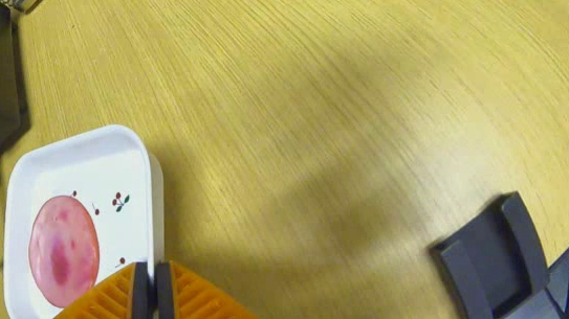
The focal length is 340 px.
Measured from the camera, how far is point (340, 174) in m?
0.204

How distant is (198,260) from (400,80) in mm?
183

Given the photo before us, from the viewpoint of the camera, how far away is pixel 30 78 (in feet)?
0.958

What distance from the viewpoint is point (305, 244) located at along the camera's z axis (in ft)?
0.663

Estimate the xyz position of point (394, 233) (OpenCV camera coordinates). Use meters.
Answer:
(0.068, 0.049, 0.191)

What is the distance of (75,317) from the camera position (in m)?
0.088

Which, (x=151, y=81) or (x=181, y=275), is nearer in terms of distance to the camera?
(x=181, y=275)

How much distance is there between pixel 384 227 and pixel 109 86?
0.808ft

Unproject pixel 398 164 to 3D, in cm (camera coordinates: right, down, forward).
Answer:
(6.9, 0.5, 19.6)

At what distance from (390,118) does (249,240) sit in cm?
11.9

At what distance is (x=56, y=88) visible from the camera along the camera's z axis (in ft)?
0.909

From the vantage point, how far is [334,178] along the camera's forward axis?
8.04 inches

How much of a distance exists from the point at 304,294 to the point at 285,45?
183 mm

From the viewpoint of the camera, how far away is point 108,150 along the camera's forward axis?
17.4 cm

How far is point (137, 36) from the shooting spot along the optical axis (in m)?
0.258

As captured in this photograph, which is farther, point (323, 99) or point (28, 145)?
point (28, 145)

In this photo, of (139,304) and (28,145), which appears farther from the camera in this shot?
(28,145)
